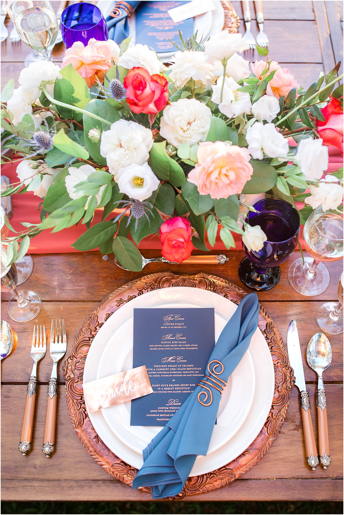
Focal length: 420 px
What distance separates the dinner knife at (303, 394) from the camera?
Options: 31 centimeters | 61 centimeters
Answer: 61 centimeters
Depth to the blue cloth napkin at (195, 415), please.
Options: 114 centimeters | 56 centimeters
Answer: 56 centimeters
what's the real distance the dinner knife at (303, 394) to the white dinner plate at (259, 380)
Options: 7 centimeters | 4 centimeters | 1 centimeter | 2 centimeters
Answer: 7 centimeters
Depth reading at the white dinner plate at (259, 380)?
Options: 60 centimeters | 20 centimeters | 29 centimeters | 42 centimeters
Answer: 60 centimeters
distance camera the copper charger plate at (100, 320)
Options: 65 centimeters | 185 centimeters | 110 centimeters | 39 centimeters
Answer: 65 centimeters
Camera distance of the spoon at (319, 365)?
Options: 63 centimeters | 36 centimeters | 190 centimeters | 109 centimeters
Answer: 63 centimeters
